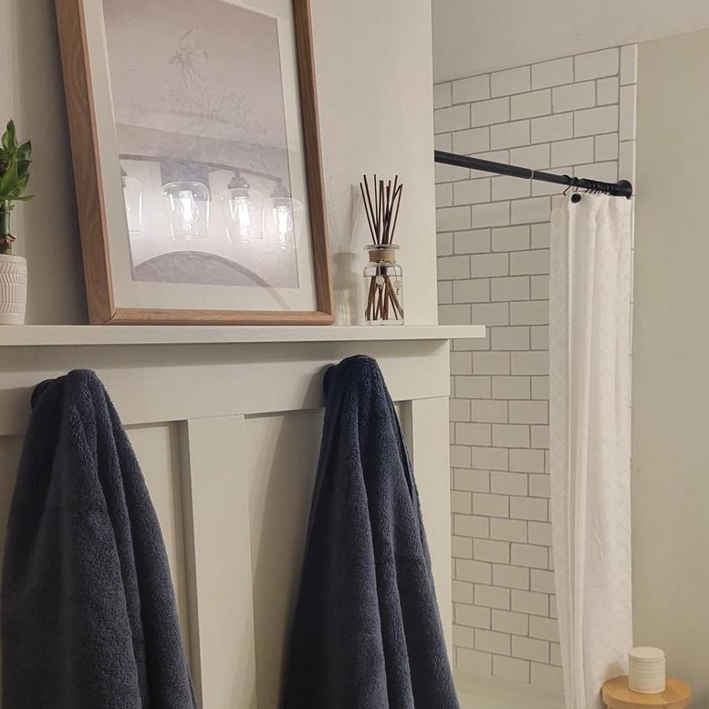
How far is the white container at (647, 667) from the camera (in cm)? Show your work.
Edge pixels: (647, 646), (647, 695)
Real size ~ 13.9 cm
Apparent size = 695 - 646 = 49 px
Focal length ~ 1050 px
Distance = focal length * real size / apparent size = 1050 * 13.9 / 49 = 297.9 cm
